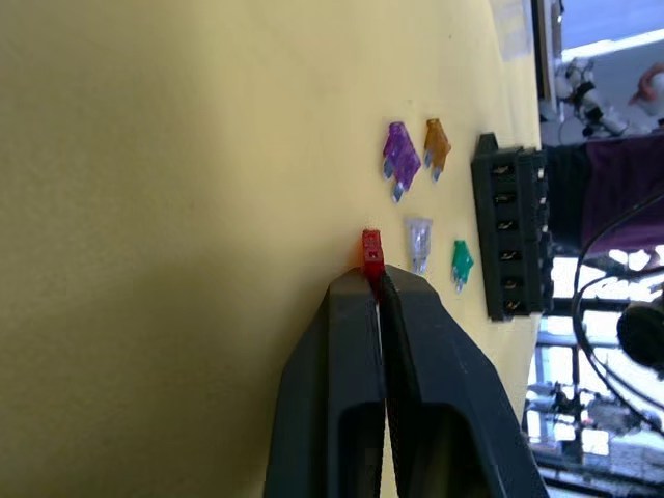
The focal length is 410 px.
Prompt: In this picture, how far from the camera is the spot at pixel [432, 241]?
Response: ~6.1 in

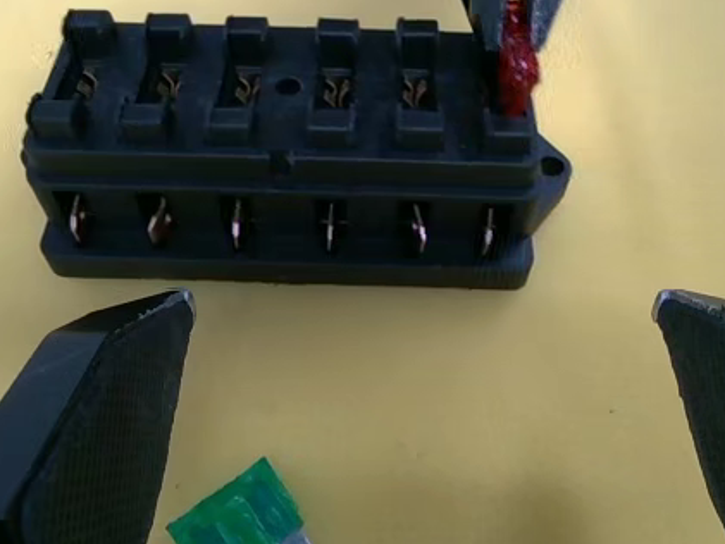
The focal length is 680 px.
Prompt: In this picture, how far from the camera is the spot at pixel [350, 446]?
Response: ~4.6 in

